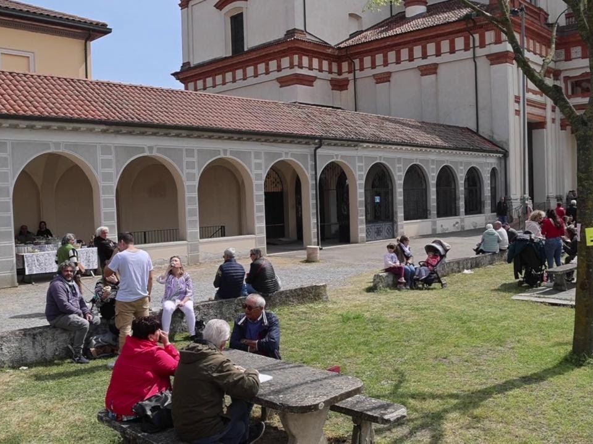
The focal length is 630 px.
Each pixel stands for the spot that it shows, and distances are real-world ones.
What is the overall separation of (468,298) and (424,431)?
20.9 ft

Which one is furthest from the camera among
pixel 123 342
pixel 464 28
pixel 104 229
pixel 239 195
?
pixel 464 28

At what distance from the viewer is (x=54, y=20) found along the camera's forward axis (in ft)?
75.4

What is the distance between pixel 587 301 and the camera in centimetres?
663

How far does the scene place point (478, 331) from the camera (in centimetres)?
841

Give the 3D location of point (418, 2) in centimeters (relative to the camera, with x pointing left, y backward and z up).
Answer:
(-659, -3401, 1188)

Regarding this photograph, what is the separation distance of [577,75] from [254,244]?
2219cm

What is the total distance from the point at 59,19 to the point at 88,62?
200 cm

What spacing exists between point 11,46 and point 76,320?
18.2 meters

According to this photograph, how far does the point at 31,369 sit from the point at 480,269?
10522 millimetres

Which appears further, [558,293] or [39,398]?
[558,293]

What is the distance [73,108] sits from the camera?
610 inches

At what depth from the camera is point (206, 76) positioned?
1436 inches

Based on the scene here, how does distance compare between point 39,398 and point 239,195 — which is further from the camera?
point 239,195

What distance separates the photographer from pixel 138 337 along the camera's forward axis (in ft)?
16.2

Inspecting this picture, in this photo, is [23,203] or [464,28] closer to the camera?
[23,203]

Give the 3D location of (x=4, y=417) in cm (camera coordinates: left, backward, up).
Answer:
(271, -592, -181)

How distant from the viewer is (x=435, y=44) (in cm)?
3024

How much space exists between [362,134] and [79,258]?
11440 mm

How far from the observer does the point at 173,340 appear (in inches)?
344

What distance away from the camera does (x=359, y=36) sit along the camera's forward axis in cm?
3402

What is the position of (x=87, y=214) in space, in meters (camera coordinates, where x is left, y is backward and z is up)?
(6.35, -19.39, 0.22)

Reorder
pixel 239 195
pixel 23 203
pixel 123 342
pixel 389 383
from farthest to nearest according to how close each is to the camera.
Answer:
pixel 239 195
pixel 23 203
pixel 123 342
pixel 389 383
